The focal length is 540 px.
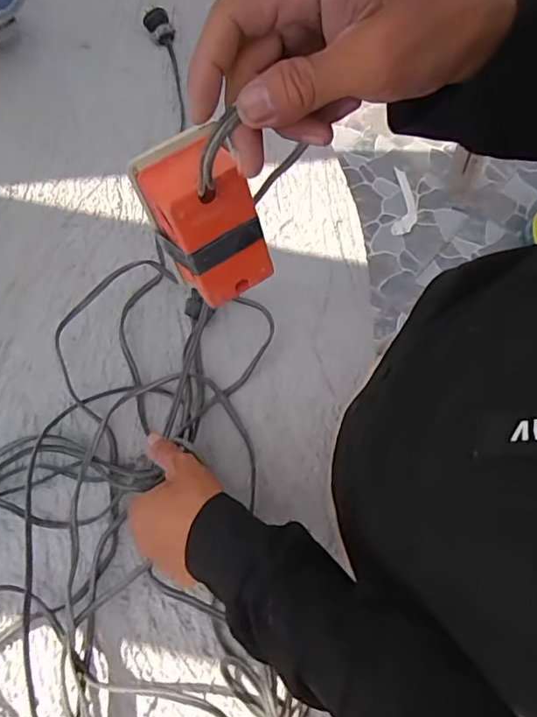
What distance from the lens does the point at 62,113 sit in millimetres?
677

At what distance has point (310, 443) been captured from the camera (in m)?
0.597

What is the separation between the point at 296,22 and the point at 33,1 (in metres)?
0.713

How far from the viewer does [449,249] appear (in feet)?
4.962

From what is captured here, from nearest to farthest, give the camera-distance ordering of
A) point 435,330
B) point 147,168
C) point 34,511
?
point 147,168 → point 435,330 → point 34,511

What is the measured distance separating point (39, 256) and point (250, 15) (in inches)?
19.45

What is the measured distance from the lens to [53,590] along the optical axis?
533mm

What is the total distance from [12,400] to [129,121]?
0.387 m

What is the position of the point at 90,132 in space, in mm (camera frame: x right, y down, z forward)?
(-235, -298, 674)

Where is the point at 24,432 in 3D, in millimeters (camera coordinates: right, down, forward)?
(-260, 77, 569)

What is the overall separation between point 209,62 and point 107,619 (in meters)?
0.510

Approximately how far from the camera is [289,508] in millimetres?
570

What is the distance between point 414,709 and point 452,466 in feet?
0.444

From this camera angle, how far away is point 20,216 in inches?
25.02

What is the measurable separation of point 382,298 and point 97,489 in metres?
1.058

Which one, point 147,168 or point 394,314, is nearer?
point 147,168

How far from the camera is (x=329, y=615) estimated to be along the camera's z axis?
36.6 centimetres

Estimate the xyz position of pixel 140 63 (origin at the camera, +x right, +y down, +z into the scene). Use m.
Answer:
(-0.181, -0.417, 0.716)

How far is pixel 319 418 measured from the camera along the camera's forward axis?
60.6 cm

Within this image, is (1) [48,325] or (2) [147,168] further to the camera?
(1) [48,325]

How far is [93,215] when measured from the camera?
0.650 m

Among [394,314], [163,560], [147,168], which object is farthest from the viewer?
[394,314]

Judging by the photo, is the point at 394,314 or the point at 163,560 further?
the point at 394,314
